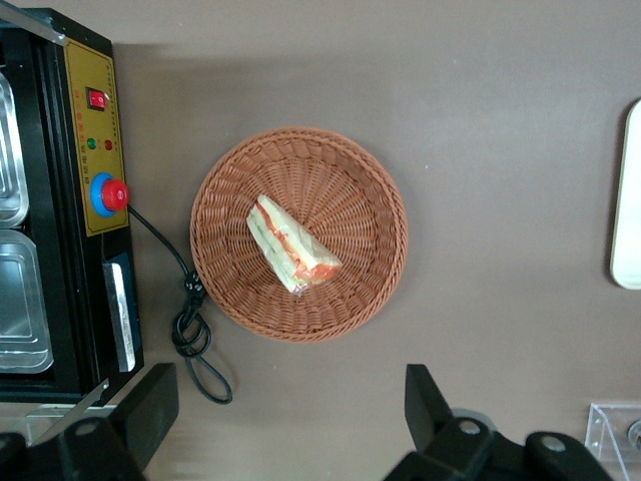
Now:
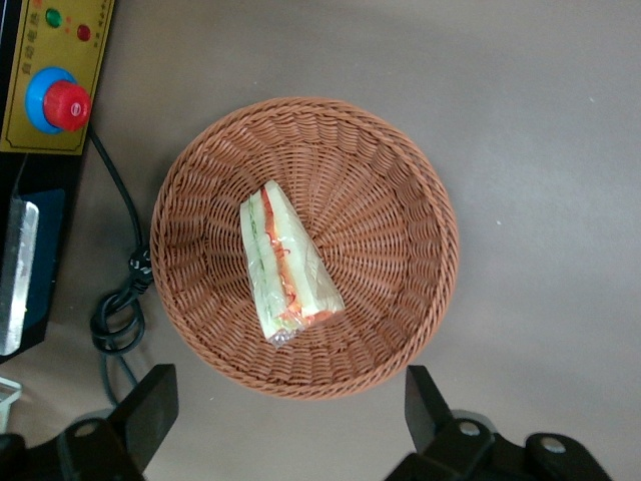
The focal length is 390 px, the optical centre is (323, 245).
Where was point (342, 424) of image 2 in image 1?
[374, 351]
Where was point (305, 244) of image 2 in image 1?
[297, 227]
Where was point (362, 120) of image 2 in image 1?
[304, 134]
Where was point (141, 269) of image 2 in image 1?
[195, 287]
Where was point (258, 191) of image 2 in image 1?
[255, 205]
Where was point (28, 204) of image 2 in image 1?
[113, 264]
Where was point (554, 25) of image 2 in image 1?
[409, 23]
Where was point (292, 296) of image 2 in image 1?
[298, 260]
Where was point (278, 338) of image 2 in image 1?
[298, 289]
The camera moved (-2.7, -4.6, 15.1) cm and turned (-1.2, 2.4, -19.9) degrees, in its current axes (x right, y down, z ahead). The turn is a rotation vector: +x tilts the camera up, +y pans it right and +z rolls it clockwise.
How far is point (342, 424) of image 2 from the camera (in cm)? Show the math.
Same point in image 1: (374, 351)
Lens distortion: small
With the camera's turn undone = (374, 351) rotated by (1.2, -2.4, 19.9) degrees = (320, 350)
Disparity in y = 350 - 424 = -74 px
Pixels from centre = 350 - 245 = 105 px
Depth = (focal length * move down - pixels from centre * move ahead) / disparity = (390 * (-4.6) - 105 * 15.1) / (-74) = (-1794 - 1585.5) / (-74) = -3379.5 / (-74) = 45.7 cm
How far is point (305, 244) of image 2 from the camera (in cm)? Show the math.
Same point in image 1: (297, 227)
Lens distortion: small
With the camera's turn undone = (297, 227) rotated by (1.2, -2.4, 19.9) degrees = (290, 208)
Disparity in y = 208 - 244 = -36 px
Pixels from centre = 208 - 245 = -37 px
Depth = (focal length * move down - pixels from centre * move ahead) / disparity = (390 * (-4.6) - (-37) * 15.1) / (-36) = (-1794 - (-558.7)) / (-36) = -1235.3 / (-36) = 34.3 cm
